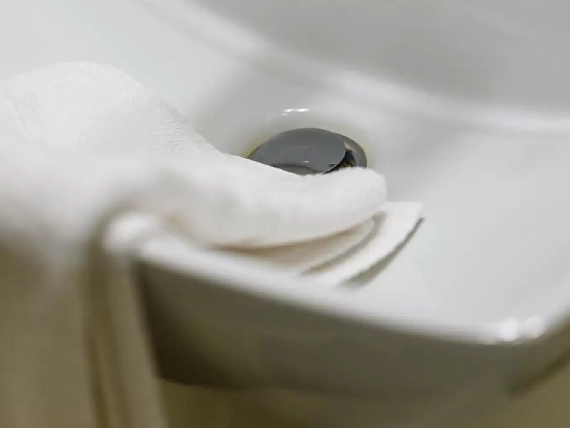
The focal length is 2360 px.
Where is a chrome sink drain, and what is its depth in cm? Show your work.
Position in the image: (309, 152)
Edges: (253, 150), (365, 154)
Size in pixels = sqrt((365 - 253)**2 + (154 - 150)**2) = 112 px
Real size ~ 5.5 cm
Distance = focal length * real size / size in pixels = 2360 * 5.5 / 112 = 115.9 cm
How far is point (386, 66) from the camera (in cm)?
119.3
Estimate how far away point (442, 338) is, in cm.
88.5
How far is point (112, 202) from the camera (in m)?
0.935
